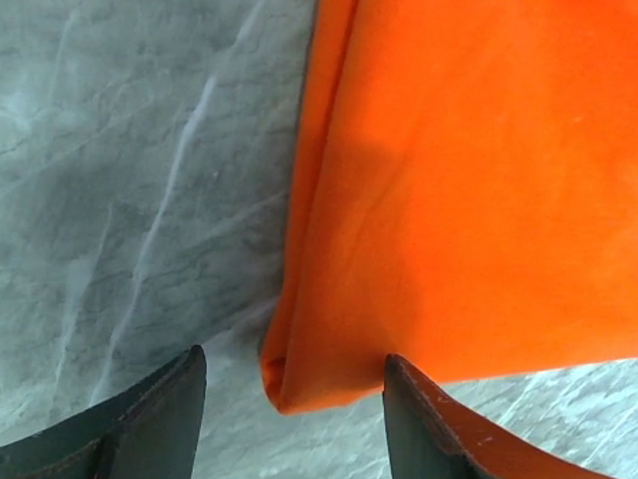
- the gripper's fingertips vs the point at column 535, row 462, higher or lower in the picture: higher
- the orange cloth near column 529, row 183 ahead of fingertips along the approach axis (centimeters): 4.4
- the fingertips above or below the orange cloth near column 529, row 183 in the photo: below
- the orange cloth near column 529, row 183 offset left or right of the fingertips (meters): right by 0.067
